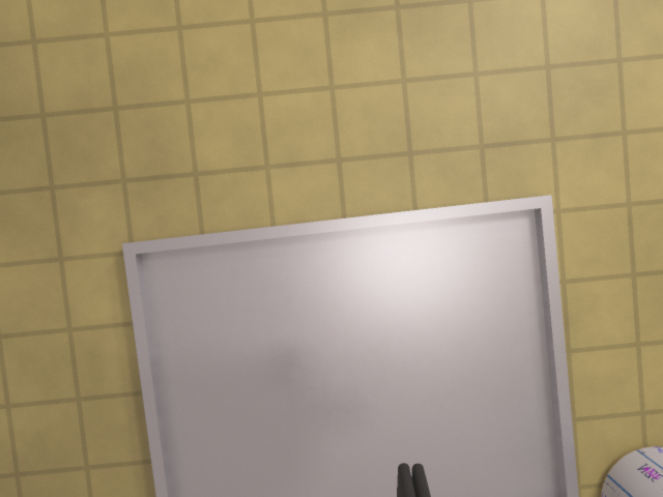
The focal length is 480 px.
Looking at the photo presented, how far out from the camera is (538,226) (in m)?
0.335

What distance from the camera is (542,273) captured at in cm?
33.7

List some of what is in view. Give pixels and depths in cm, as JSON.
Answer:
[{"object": "tray", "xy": [357, 355], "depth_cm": 34.1}]

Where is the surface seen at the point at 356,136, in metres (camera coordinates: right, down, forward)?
(0.018, -0.078, 0.337)

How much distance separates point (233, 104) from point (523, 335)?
0.854ft

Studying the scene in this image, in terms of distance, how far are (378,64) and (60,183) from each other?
0.775 feet

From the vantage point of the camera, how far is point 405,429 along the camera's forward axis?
13.55 inches

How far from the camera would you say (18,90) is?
0.333 meters

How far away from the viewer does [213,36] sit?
333 mm

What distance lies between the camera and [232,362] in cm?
34.1

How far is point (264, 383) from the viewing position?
34.2 centimetres

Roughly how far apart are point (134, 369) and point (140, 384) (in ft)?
0.039

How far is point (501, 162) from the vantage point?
0.339 metres

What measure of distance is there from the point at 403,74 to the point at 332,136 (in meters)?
0.065

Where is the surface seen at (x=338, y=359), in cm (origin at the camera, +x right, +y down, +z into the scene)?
(0.5, 7.9, 34.1)
